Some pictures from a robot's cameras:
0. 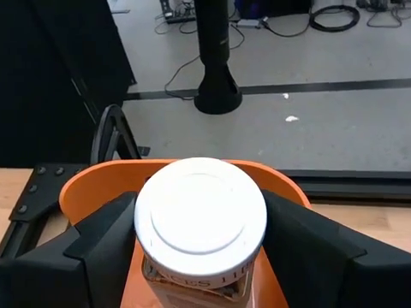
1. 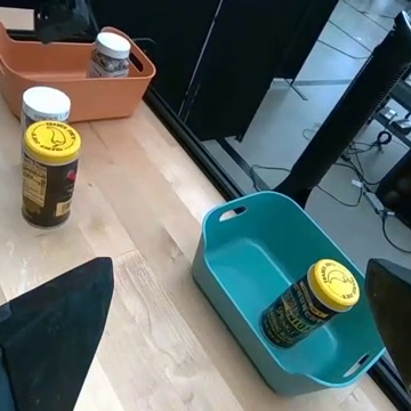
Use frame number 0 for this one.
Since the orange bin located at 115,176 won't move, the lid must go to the left in the image to meet it.
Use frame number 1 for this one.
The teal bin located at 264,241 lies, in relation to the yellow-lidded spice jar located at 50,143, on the right side of it in the image.
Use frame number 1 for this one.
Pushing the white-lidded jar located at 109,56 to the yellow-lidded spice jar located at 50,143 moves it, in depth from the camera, closer
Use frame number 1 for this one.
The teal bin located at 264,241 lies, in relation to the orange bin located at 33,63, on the right side of it in the image.
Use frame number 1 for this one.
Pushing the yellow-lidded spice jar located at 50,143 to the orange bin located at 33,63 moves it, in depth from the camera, farther
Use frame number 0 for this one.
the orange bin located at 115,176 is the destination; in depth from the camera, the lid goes farther
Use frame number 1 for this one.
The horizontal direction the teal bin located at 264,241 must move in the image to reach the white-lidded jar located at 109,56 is left.
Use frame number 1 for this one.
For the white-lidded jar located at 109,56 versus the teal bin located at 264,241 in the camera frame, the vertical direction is up.
